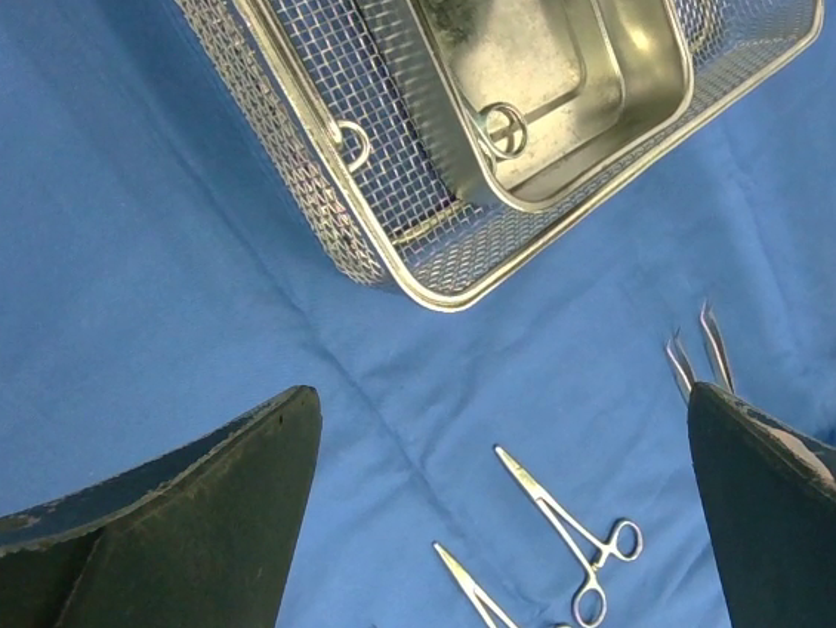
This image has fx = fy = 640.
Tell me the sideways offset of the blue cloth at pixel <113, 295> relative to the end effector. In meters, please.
0.141 meters left
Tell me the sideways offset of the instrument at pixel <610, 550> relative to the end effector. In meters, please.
0.065 meters right
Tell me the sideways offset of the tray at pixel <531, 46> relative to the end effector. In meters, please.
0.016 meters right
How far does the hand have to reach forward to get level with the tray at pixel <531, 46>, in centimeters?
about 24.3 centimeters
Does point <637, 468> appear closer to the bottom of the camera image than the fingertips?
yes
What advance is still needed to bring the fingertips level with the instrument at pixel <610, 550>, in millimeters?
about 59 millimeters
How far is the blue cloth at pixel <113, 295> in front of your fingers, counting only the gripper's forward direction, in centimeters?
about 7.2 centimeters
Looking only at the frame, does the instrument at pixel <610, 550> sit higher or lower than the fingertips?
lower
